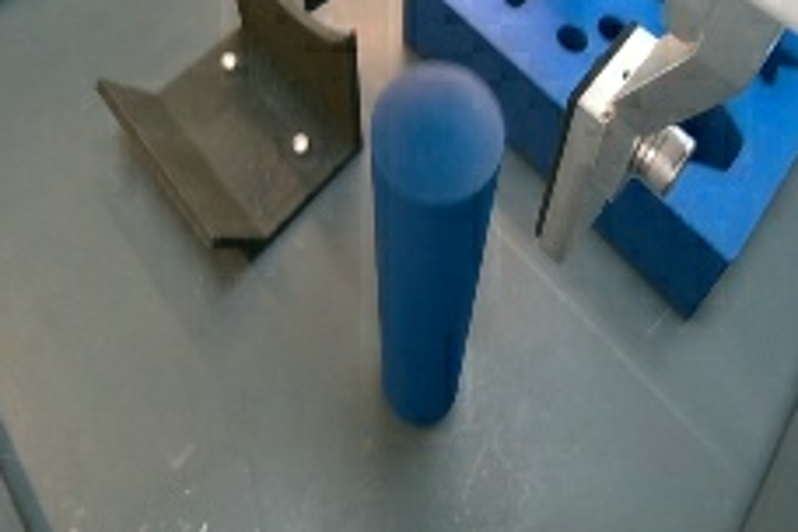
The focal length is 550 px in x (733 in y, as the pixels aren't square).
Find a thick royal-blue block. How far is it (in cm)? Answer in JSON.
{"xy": [435, 134], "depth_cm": 16.3}
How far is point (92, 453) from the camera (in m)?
0.267
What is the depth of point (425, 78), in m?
0.172
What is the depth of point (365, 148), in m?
0.349
